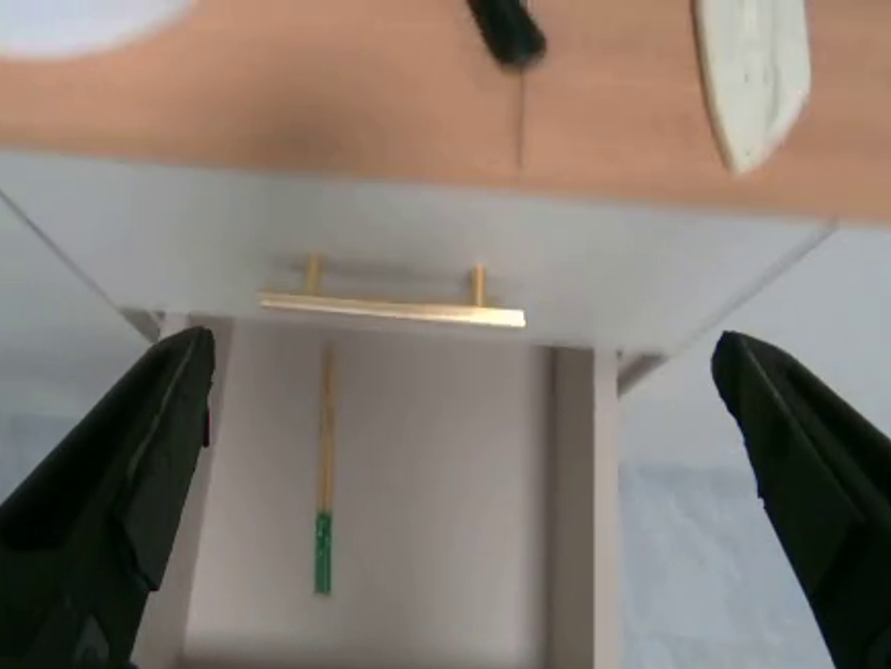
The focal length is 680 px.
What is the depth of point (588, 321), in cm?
48.2
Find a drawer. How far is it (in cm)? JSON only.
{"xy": [185, 237], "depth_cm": 37.8}
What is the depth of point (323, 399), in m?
0.65
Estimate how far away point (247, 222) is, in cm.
35.9
